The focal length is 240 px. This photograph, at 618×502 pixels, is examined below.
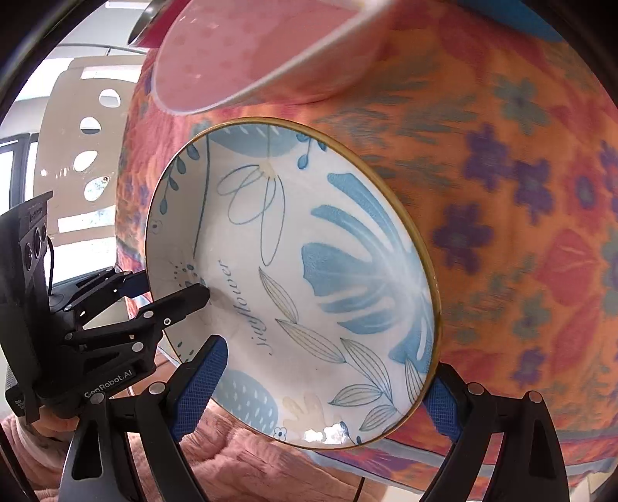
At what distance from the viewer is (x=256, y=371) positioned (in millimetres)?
158

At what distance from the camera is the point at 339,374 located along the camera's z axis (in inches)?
4.98

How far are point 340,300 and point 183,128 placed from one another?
0.225m

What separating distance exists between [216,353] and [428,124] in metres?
0.155

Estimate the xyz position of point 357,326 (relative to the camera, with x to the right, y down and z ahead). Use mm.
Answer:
(23, 27, 113)

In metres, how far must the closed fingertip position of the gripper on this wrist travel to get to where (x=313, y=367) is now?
0.023

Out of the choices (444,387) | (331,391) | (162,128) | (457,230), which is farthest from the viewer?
(162,128)

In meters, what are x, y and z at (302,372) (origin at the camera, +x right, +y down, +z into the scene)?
(-0.005, 0.064, 0.142)

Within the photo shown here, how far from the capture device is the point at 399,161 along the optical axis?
0.110 m

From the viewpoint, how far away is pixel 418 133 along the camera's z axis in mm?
99

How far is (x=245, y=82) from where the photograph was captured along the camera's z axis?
120 mm

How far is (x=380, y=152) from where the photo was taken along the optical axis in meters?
0.113

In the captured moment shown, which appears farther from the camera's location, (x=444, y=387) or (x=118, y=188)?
(x=118, y=188)

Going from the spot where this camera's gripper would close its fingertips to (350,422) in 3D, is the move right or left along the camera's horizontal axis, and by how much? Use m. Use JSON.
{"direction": "right", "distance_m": 0.023}

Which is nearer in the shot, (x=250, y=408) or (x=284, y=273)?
(x=284, y=273)

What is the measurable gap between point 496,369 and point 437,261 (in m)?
0.086

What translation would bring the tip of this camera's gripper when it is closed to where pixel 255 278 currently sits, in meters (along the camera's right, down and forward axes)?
(-0.034, -0.032, 0.012)

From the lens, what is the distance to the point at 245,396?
0.159 metres

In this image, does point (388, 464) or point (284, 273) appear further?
point (388, 464)

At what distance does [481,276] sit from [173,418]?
0.152 metres

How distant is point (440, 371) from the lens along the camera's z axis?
8.4 cm

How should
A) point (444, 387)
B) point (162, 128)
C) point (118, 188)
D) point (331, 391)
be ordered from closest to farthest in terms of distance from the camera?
1. point (444, 387)
2. point (331, 391)
3. point (162, 128)
4. point (118, 188)

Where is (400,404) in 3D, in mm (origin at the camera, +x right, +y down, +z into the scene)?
(42, 61, 92)

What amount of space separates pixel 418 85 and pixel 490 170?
0.059 meters

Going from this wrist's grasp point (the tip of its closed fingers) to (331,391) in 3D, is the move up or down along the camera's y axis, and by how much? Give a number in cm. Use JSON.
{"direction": "down", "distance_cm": 3.6}

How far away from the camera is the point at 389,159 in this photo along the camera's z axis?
0.111 meters
